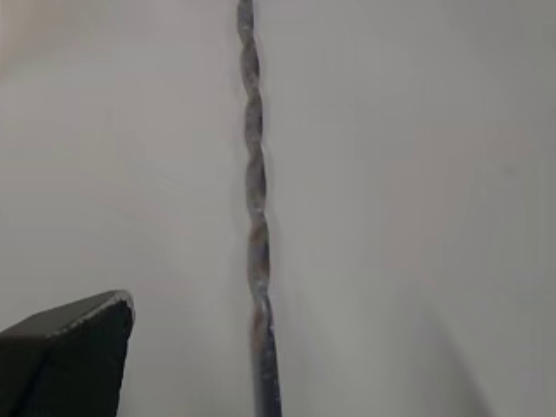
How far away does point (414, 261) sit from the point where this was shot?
16.1 centimeters

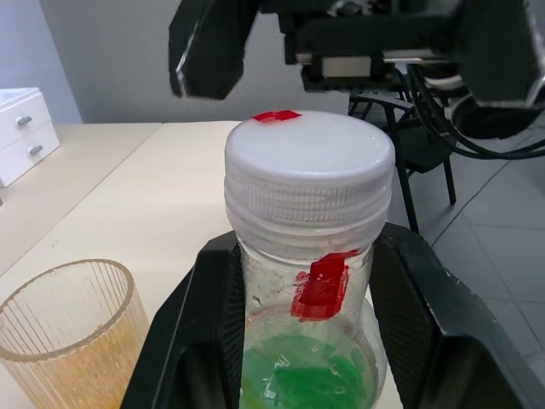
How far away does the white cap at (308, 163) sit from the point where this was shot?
6.1 centimeters

